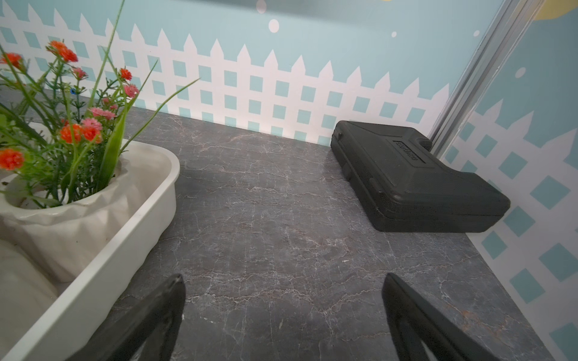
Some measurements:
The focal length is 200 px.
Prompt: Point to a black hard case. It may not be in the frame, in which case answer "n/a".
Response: (x=412, y=175)

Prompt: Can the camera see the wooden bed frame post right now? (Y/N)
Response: N

